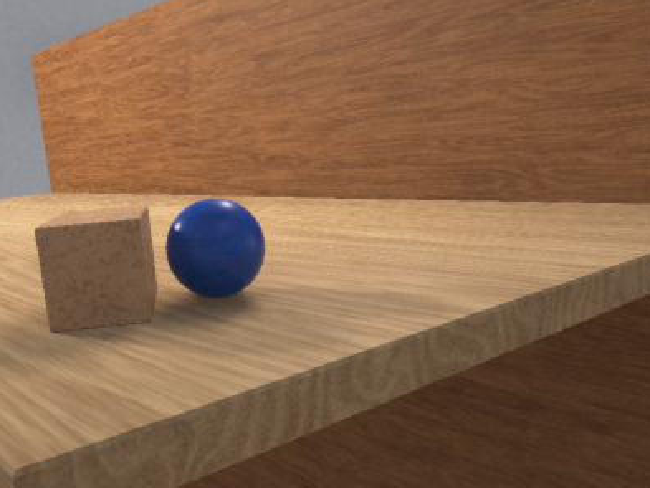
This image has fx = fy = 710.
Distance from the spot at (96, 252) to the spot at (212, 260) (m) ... 0.072 m
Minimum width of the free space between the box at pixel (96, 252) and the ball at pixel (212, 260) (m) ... 0.011 m
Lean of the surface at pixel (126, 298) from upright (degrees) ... 0°
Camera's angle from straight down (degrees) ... 81°
